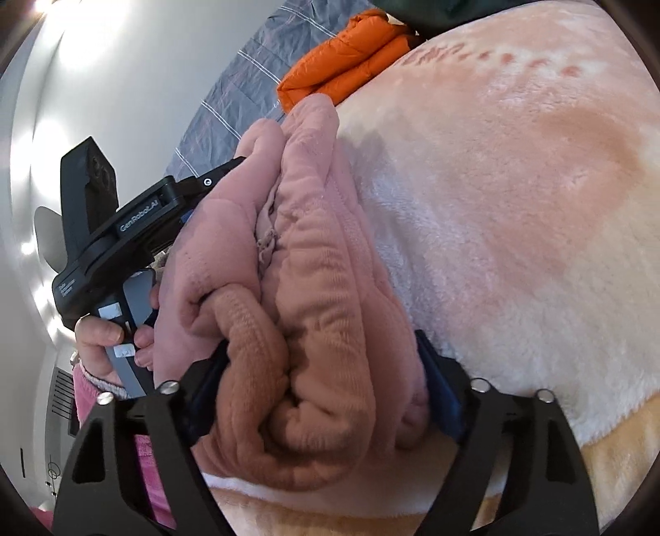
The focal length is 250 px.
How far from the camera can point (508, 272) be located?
0.262 feet

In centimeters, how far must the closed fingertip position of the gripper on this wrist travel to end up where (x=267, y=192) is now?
8.7

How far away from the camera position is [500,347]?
7.4 centimetres

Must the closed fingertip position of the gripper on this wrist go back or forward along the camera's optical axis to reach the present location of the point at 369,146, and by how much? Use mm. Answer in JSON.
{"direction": "forward", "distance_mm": 55}

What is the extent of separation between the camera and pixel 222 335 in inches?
3.69

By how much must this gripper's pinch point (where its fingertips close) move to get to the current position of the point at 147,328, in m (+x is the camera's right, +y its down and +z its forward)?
(-0.133, 0.007, 0.019)

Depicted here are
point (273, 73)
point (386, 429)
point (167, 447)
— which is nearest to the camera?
point (167, 447)

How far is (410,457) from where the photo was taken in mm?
82

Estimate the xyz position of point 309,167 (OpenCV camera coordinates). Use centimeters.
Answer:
(-0.9, -4.9, 11.6)

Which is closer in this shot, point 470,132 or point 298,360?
point 298,360

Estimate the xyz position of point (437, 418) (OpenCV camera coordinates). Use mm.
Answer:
(42, 56, 77)

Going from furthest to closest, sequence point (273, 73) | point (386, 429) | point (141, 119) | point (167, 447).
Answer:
1. point (141, 119)
2. point (273, 73)
3. point (386, 429)
4. point (167, 447)

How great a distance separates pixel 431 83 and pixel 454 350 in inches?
7.29

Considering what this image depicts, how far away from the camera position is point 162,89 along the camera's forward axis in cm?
90.7

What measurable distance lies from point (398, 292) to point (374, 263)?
28mm

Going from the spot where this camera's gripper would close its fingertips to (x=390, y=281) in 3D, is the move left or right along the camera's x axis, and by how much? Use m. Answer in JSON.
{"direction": "right", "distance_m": 0.032}

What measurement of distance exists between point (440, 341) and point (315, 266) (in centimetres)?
6.1

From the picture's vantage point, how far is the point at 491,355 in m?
0.076

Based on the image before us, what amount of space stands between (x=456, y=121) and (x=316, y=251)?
117mm

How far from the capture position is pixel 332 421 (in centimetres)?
6.5

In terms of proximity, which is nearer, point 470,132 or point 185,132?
point 470,132

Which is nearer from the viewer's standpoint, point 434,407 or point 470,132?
point 434,407

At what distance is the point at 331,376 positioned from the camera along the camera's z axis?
73mm

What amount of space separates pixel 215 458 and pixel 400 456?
7.8 cm

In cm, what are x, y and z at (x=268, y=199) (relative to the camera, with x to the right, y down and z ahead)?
(-3.2, -3.8, 13.3)

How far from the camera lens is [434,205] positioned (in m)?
0.119

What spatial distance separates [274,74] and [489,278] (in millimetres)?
1144
